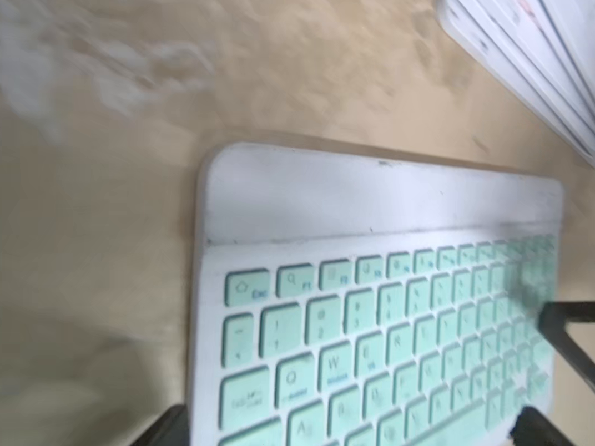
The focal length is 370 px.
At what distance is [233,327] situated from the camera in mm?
114

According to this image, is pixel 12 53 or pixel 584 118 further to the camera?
pixel 584 118

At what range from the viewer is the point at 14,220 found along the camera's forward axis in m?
0.090

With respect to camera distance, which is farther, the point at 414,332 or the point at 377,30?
the point at 414,332

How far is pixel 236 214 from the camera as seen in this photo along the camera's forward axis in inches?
4.34

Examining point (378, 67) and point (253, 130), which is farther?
point (378, 67)

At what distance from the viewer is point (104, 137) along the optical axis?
0.096 meters

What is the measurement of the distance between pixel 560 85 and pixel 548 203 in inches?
2.64

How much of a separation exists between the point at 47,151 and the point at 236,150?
4.1 centimetres

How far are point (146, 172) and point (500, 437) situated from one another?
0.221 metres

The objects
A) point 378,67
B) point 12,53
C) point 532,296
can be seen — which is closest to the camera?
point 12,53

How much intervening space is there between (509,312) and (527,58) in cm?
12.9

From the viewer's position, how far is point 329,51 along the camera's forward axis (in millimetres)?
124

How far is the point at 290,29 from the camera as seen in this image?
0.381 feet

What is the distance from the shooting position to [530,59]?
0.172m

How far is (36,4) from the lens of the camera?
8.7 centimetres

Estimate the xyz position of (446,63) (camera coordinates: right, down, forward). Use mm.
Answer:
(67, -67, 153)

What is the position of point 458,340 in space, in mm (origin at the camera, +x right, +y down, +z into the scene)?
(77, 52, 172)

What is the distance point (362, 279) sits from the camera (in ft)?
0.449

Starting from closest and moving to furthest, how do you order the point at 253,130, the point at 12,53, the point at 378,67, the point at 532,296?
the point at 12,53
the point at 253,130
the point at 378,67
the point at 532,296

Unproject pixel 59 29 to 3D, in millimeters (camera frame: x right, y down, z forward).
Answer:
(-52, -41, 90)

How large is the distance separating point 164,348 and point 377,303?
73 mm

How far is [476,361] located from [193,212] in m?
0.156
